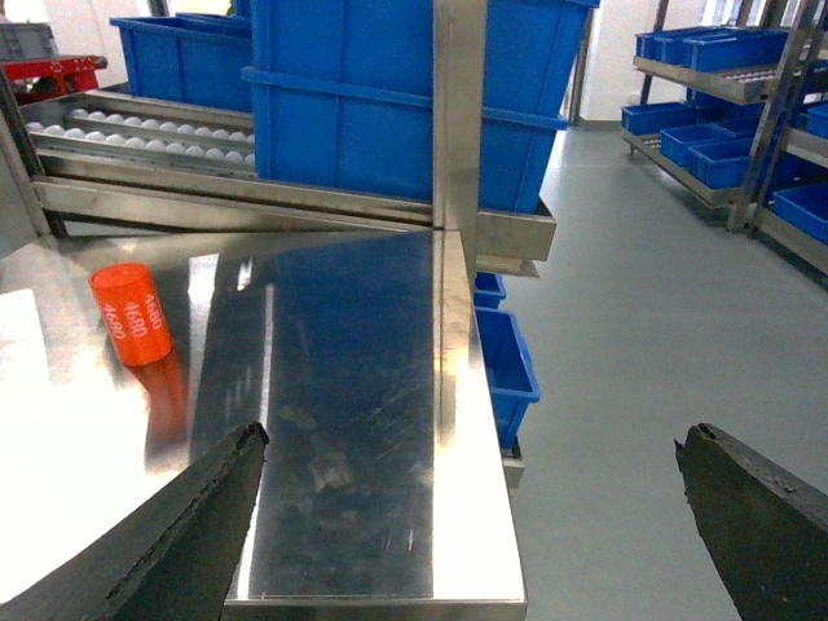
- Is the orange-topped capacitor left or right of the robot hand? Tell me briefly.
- Left, as far as I can tell.
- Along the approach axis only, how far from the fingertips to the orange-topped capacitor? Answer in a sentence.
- The orange-topped capacitor is 306 mm ahead.
